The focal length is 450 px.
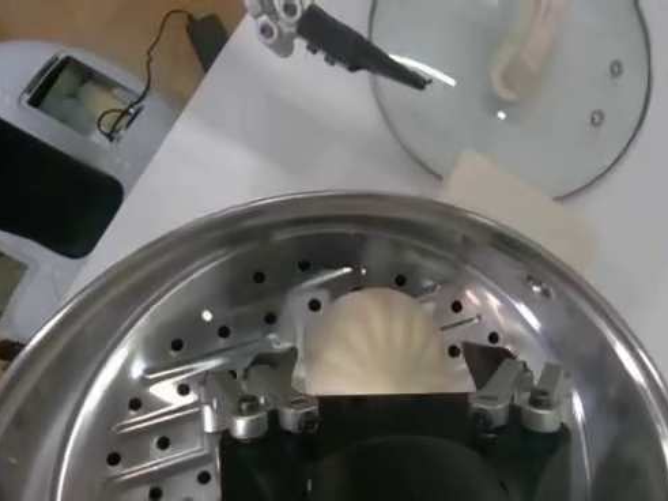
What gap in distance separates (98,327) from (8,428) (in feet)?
0.215

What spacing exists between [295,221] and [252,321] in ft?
0.213

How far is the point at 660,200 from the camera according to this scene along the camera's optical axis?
1.355ft

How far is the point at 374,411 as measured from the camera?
0.151 m

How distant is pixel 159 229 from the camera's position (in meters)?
0.393

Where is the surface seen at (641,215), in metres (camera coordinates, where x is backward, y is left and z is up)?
(-0.411, -0.299, 0.034)

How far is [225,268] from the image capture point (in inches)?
10.29

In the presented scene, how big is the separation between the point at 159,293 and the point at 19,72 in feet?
3.071

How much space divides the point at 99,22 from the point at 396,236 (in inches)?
47.71

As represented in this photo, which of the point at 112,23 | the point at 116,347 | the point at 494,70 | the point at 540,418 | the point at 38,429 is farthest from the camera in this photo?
the point at 112,23

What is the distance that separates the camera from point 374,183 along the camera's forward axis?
1.303 feet

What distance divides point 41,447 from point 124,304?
73 millimetres

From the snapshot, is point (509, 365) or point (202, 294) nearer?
point (509, 365)

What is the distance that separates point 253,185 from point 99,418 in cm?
22.1

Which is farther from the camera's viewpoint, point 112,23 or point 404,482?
point 112,23

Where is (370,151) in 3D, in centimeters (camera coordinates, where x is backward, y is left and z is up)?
(-40.0, -3.3, 8.8)

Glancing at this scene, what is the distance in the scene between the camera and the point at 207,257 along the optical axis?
256mm

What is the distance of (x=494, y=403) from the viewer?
14.7 cm

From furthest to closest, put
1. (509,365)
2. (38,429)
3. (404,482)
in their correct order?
(38,429) > (509,365) > (404,482)

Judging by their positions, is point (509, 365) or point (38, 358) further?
point (38, 358)

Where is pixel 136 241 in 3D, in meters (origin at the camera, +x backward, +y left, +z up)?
(-0.392, 0.166, 0.007)

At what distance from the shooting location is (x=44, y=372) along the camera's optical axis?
0.223 meters

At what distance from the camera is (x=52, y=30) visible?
113.9 cm
